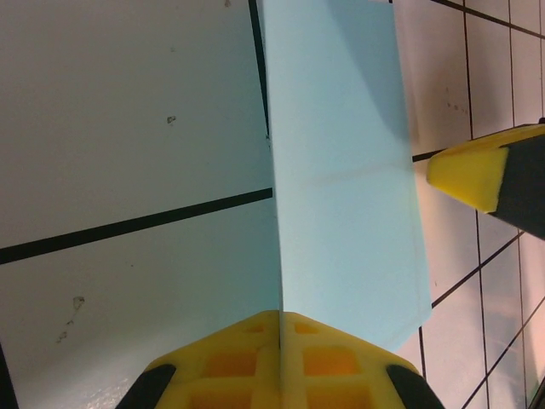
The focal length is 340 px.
Input: How do the spot at <375, 306> and the spot at <198, 188> compare, which is closer to the camera?
Output: the spot at <198, 188>
Input: Checking: how far is the spot at <511, 302> from the spot at <198, 188>?
Output: 34.9 cm
Input: How far from the camera would you say the spot at <342, 107> is?
Output: 16.4 cm
Input: Tell me how far into the scene the spot at <266, 51> sits, measured from the camera.
Output: 13.5 cm
Input: Report the depth value at the spot at <511, 302>.
Output: 32.7 cm
Input: how far apart the spot at <375, 306> and the spot at <266, 51>
Output: 14.1 cm
